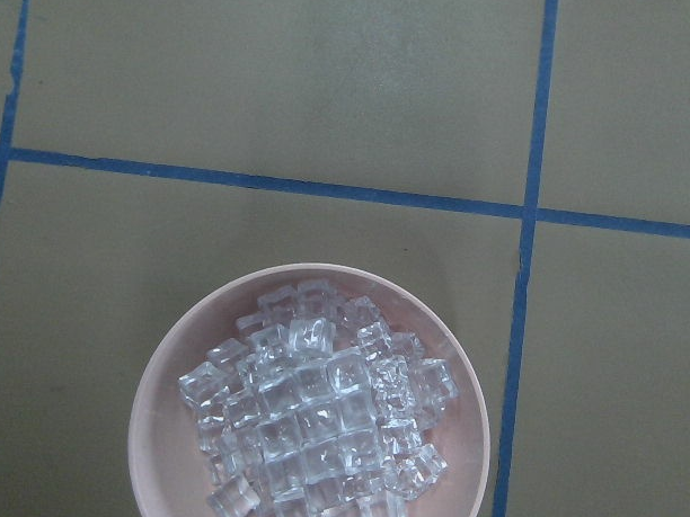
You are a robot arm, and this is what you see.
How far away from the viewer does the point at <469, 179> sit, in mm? It's roughly 397 millimeters from the lens.
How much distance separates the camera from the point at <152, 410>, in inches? It's about 12.3 inches away.
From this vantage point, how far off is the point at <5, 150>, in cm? About 40.1 centimeters from the camera.
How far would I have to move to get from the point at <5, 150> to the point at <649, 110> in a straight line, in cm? It comes to 49.7 centimeters.
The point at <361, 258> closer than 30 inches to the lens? yes
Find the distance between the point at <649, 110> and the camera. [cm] The depth is 39.8 centimeters.
